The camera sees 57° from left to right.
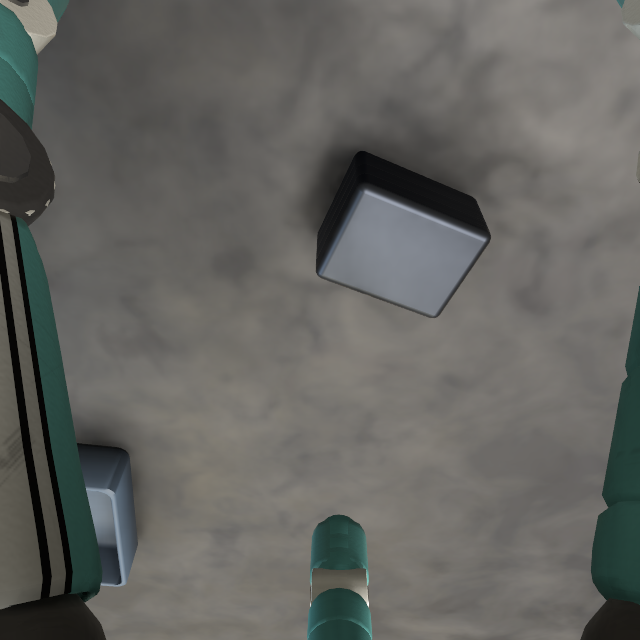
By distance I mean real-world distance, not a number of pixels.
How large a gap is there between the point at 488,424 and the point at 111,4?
0.756 ft

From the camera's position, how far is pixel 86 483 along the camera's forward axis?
278 millimetres

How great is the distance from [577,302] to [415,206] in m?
0.098

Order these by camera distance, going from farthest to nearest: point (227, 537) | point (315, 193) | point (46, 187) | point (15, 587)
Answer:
point (227, 537)
point (315, 193)
point (46, 187)
point (15, 587)

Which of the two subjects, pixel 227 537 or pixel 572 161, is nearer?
pixel 572 161

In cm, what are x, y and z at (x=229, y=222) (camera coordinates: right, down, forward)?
(-3.4, -3.6, 22.0)

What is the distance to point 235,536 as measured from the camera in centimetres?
34.5

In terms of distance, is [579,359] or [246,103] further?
[579,359]

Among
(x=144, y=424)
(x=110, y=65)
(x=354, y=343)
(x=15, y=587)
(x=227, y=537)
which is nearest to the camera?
(x=15, y=587)

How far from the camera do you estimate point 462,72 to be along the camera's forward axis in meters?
0.186

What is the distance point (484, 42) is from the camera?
0.594 ft

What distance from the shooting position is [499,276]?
232mm

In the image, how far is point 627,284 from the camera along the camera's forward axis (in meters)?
0.233

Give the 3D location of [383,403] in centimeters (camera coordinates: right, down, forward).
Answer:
(3.0, 3.9, 27.6)

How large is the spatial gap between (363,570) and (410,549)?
189mm

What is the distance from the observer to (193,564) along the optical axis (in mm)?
365

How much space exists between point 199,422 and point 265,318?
7.3cm

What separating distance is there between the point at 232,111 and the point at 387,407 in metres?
0.151

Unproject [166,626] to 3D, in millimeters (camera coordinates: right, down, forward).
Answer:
(-108, 216, 415)

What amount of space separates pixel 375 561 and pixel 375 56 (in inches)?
11.36

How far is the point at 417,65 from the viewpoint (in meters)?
0.185

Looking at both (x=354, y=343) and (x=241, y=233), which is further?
(x=354, y=343)

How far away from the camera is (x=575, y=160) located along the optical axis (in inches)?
8.00
